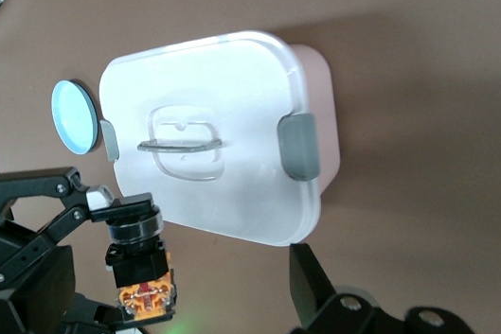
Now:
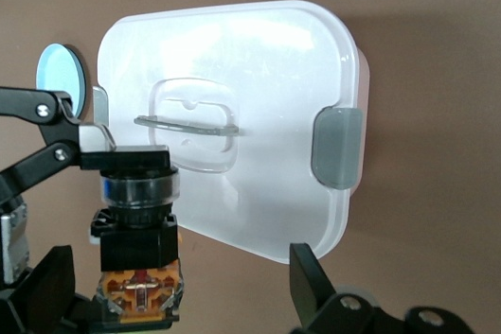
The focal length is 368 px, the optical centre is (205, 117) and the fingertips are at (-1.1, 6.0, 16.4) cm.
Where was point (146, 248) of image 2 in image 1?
[144, 268]
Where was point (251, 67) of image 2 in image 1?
[221, 90]
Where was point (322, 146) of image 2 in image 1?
[286, 148]
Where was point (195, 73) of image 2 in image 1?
[180, 100]
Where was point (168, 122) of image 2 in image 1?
[165, 145]
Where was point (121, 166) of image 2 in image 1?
[119, 215]
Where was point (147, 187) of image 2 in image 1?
[138, 228]
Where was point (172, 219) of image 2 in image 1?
[161, 244]
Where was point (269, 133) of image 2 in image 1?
[246, 142]
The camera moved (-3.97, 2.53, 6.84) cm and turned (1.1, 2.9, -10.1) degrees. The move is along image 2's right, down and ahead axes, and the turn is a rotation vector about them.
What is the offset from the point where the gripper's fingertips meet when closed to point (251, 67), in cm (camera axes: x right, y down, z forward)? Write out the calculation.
In image 1: (221, 90)
Lens distortion: small
With the camera's turn undone = (221, 90) rotated by (-1.1, -2.9, 10.1) degrees = (206, 99)
Disparity in x = 206 - 251 = -45 px
Pixels from centre = 206 - 205 = 1 px
Depth = (focal length * move right - pixels from centre * move ahead) / disparity = (368 * (-3.97) - 1 * 6.84) / (-45) = (-1460.96 - 6.84) / (-45) = -1467.8 / (-45) = 32.6 cm
Right of the camera = (x - centre x) * depth / focal length = (251 - 205) * 32.6 / 368 = 4.1 cm
Down from the camera = (y - centre y) * depth / focal length = (67 - 117) * 32.6 / 368 = -4.4 cm
From the fingertips = (right, down, depth) - fingertips = (4.1, -4.4, 32.6) - (-1.1, 6.0, 16.4) = (5.2, -10.4, 16.2) cm
Between the fingers? no
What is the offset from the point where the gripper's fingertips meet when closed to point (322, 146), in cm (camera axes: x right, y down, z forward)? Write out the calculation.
In image 1: (286, 148)
Lens distortion: small
With the camera's turn undone = (286, 148) rotated by (-1.1, -2.9, 10.1) degrees = (260, 167)
Disparity in x = 260 - 322 = -62 px
Pixels from centre = 260 - 205 = 55 px
Depth = (focal length * move right - pixels from centre * move ahead) / disparity = (368 * (-3.97) - 55 * 6.84) / (-62) = (-1460.96 - 376.2) / (-62) = -1837.16 / (-62) = 29.6 cm
Right of the camera = (x - centre x) * depth / focal length = (322 - 205) * 29.6 / 368 = 9.4 cm
Down from the camera = (y - centre y) * depth / focal length = (146 - 117) * 29.6 / 368 = 2.3 cm
From the fingertips = (right, down, depth) - fingertips = (9.4, 2.3, 29.6) - (-1.1, 6.0, 16.4) = (10.5, -3.7, 13.2) cm
Between the fingers? no
